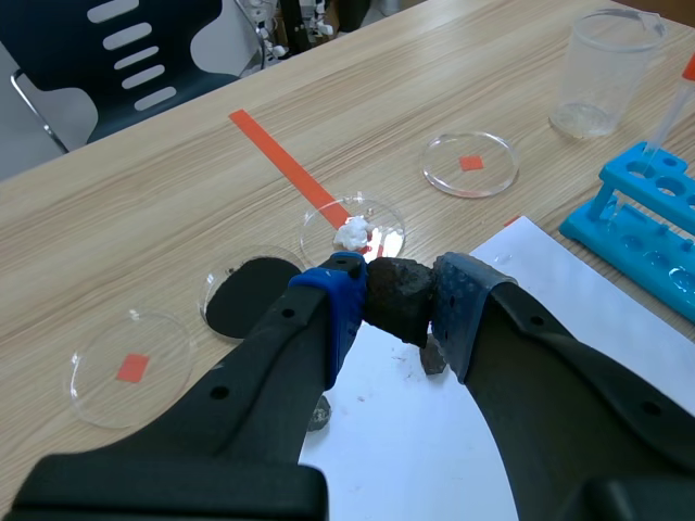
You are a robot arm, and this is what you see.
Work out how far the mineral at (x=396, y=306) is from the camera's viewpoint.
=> 5.7 in
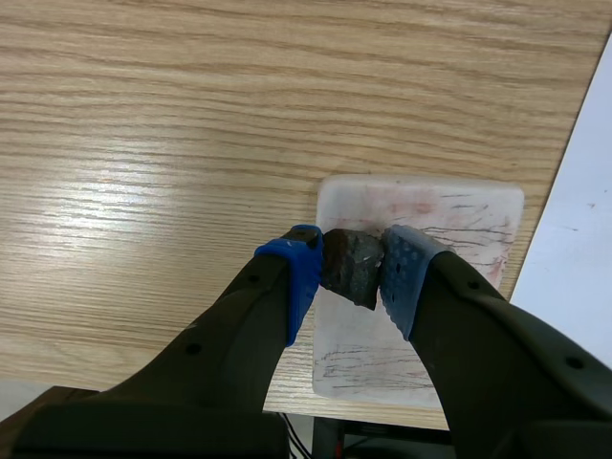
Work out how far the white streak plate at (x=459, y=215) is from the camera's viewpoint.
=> 4.5 in
